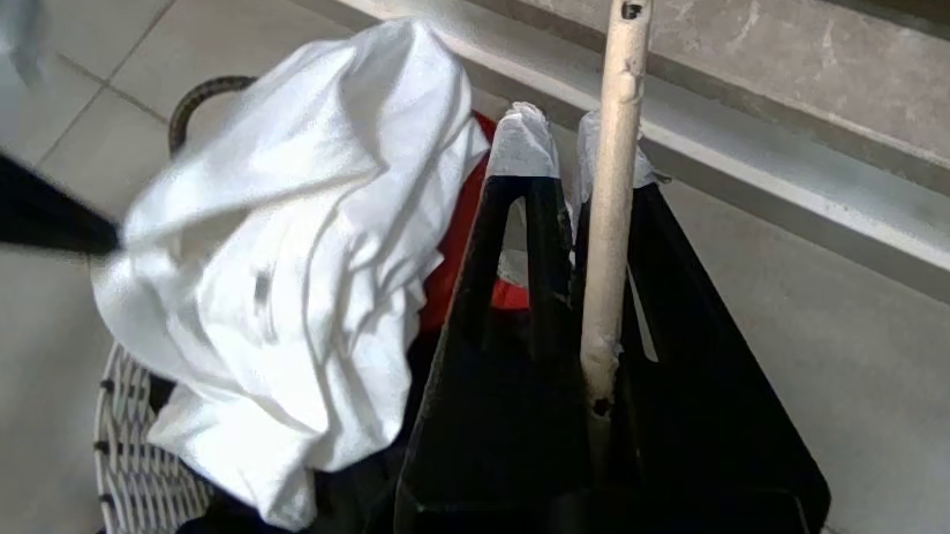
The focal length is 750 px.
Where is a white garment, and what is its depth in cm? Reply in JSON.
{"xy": [259, 293], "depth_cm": 40.4}
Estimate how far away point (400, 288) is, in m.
0.401
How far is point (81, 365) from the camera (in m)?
0.937
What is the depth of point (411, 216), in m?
0.400
